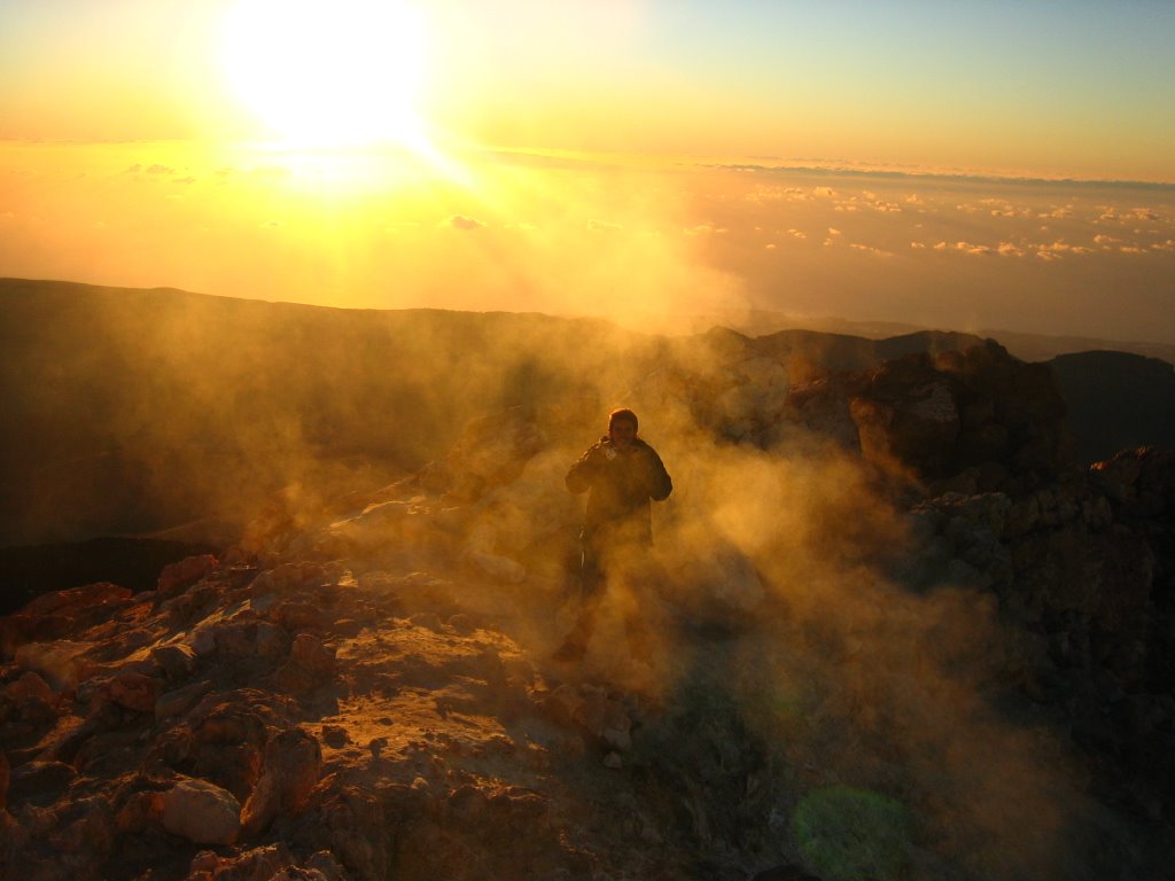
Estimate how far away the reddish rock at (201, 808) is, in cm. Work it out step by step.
Edges: (162, 812), (241, 812)
Actual size ≈ 30.7 cm
Size in pixels = 241 − 162 = 79 px
Focal length ≈ 900 px
Depth = focal length × actual size ÷ size in pixels = 900 × 30.7 ÷ 79 = 349.7 cm
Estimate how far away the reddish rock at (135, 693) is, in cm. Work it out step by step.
Edges: (107, 693), (158, 693)
Actual size ≈ 26.3 cm
Size in pixels = 158 − 107 = 51 px
Depth = focal length × actual size ÷ size in pixels = 900 × 26.3 ÷ 51 = 464.1 cm
